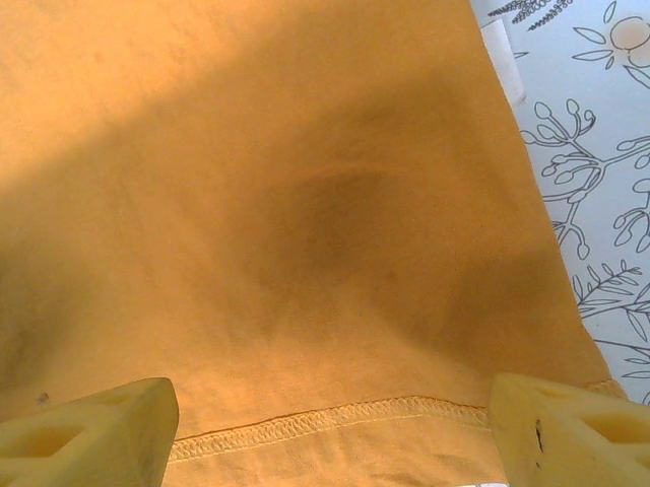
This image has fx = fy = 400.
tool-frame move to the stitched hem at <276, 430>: 2.1 centimetres left, 5.8 centimetres down, 3.8 centimetres forward
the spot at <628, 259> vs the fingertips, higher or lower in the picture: higher
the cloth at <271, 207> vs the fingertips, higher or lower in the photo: higher
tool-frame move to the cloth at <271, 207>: 2.3 centimetres left, 1.8 centimetres up, 7.8 centimetres forward
